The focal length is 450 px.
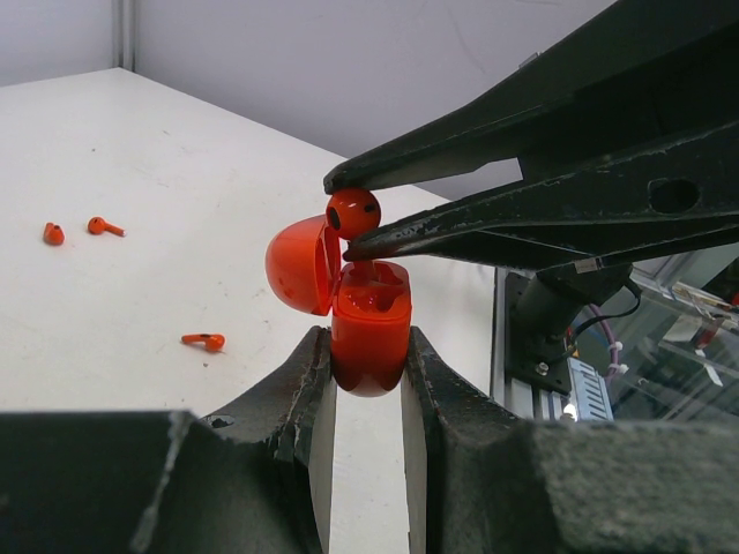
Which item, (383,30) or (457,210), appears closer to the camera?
(457,210)

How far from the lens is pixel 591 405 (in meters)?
0.460

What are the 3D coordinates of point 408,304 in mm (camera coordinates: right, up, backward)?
(10, -6, -118)

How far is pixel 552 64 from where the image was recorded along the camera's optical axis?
0.108 m

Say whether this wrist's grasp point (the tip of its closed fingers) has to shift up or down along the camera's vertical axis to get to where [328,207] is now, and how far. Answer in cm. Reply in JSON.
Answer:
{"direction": "up", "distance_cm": 3.8}

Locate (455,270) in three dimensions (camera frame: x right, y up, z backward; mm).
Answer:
(110, 14, -581)

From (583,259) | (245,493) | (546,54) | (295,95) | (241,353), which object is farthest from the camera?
(295,95)

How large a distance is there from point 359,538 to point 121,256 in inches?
12.42

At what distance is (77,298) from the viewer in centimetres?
36.0

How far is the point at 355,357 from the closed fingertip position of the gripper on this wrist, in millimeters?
36

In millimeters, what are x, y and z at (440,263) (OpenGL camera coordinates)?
(91, 23, -584)

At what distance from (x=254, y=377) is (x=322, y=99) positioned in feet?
1.829

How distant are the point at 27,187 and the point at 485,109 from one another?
50.3 cm

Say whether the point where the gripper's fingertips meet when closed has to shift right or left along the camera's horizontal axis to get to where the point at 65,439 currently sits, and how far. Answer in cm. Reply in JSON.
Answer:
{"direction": "left", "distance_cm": 2.3}

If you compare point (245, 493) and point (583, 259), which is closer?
point (245, 493)

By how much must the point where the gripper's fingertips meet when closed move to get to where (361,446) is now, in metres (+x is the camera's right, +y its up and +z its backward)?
(-0.006, -0.104, -0.186)

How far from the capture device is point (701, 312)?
72.3 cm

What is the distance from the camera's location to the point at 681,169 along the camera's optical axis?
0.324ft

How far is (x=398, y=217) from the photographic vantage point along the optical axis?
64.8 centimetres

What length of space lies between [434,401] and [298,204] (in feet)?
1.738

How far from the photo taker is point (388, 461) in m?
0.332

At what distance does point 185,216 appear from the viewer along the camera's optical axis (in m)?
0.492

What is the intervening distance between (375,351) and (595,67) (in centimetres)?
8.5

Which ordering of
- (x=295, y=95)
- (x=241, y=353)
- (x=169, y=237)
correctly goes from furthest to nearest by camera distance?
(x=295, y=95)
(x=169, y=237)
(x=241, y=353)

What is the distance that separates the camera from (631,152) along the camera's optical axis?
0.103m

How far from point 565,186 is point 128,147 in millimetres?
601

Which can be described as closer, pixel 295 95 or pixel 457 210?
pixel 457 210
